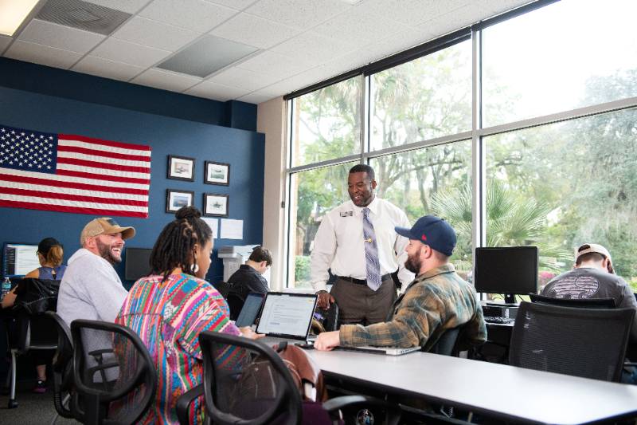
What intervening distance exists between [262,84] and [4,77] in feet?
8.78

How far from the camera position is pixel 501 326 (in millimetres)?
4094

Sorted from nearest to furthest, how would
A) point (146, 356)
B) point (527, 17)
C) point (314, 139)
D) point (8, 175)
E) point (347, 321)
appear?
point (146, 356)
point (347, 321)
point (527, 17)
point (8, 175)
point (314, 139)

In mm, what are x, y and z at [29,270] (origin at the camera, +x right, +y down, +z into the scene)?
(-2780, 560, 5973)

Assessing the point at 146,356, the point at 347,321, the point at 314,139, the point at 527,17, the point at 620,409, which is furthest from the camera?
the point at 314,139

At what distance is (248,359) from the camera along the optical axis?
1.63m

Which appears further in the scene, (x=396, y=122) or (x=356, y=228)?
(x=396, y=122)

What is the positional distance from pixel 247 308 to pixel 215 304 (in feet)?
5.23

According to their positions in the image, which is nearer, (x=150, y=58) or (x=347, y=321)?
(x=347, y=321)

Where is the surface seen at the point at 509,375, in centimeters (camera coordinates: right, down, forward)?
(61, 52, 197)

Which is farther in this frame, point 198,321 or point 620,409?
point 198,321

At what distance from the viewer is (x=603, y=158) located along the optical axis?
4.39m

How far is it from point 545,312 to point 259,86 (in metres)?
5.28

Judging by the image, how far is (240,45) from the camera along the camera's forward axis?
5812mm

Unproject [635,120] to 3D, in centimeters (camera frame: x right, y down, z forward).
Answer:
(216, -62, 422)

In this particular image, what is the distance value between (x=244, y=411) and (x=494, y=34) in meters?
4.33

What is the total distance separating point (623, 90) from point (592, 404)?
332cm

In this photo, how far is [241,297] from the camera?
466 centimetres

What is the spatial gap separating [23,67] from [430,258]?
553 cm

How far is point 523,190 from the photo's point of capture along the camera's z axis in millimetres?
4910

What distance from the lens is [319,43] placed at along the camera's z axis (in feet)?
18.7

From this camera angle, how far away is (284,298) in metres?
3.04

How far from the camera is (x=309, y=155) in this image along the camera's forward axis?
7.22m
